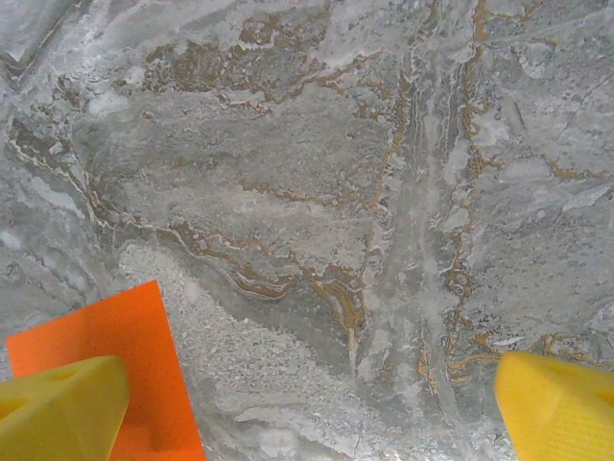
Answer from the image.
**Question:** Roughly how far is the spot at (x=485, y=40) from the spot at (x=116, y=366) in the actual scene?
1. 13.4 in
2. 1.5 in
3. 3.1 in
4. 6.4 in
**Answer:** 4

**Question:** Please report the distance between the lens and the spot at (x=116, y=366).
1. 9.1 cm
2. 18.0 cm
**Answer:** 1

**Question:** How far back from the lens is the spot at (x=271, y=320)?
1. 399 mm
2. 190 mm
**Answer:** 2

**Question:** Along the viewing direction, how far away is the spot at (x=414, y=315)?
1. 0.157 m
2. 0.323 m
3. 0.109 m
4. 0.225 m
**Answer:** 1

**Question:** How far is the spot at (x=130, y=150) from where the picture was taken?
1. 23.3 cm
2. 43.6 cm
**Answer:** 1

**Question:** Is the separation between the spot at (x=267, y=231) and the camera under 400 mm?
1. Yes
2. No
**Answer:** 1

